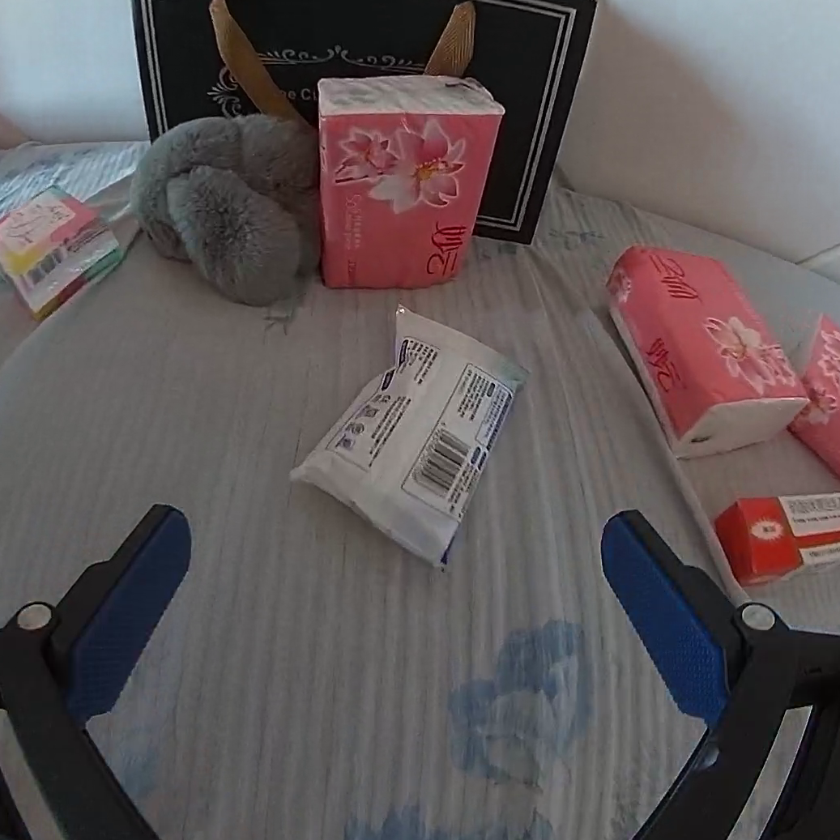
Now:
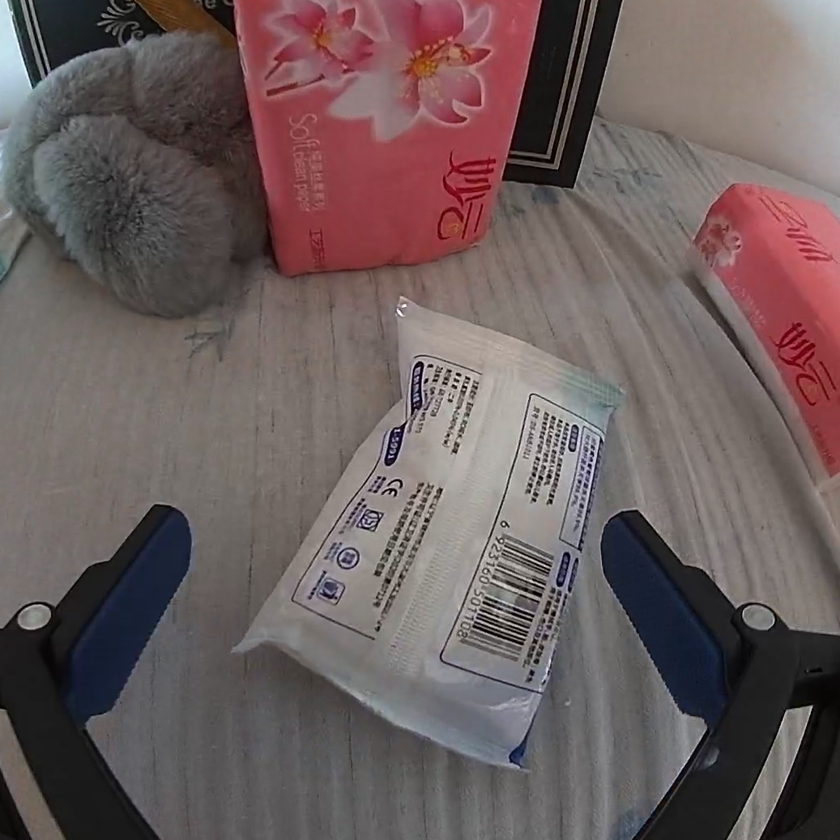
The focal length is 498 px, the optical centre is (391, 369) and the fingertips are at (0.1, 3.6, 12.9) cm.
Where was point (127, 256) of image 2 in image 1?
[232, 262]
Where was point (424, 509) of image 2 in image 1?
[399, 409]
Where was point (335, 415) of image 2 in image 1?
[354, 369]
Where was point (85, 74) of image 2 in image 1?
[207, 136]
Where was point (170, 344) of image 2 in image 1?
[252, 322]
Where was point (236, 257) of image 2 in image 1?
[299, 272]
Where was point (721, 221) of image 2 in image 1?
[620, 271]
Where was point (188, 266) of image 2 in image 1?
[271, 274]
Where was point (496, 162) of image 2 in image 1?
[465, 228]
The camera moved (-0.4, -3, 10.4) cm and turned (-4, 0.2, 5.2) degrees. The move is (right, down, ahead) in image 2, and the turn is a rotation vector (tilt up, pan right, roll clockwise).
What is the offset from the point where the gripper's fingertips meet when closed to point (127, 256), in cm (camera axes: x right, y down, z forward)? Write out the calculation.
In image 1: (232, 262)
Lens distortion: too large to triangulate
Depth: about 15.1 cm
Right of the camera: about -9.1 cm
Down from the camera: about -3.9 cm
From the fingertips = (right, down, depth) - fingertips = (-9.1, -3.9, 15.1) - (0.1, 3.6, 12.9) = (-9.2, -7.5, 2.2) cm
Is that point where the fingertips would close? no
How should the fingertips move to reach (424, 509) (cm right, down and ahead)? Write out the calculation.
In image 1: (399, 409)
Lens distortion: small
With the camera's turn undone = (399, 409) rotated by (4, -0.2, -5.2) degrees = (399, 373)
Parallax in y = 373 - 509 = -136 px
Pixels from centre = 373 - 369 = 4 px
Depth = (focal length * move down - pixels from centre * move ahead) / parallax = (498 * (-3) - 4 * 10.4) / (-136) = (-1494 - 41.6) / (-136) = -1535.6 / (-136) = 11.3 cm
Right of the camera = (x - centre x) * depth / focal length = (424 - 391) * 11.3 / 498 = 0.7 cm
Down from the camera = (y - centre y) * depth / focal length = (509 - 369) * 11.3 / 498 = 3.2 cm
From the fingertips = (right, down, depth) - fingertips = (0.7, 3.2, 11.3) - (0.1, 3.6, 12.9) = (0.6, -0.4, -1.6) cm
Is that point where the fingertips would close? yes
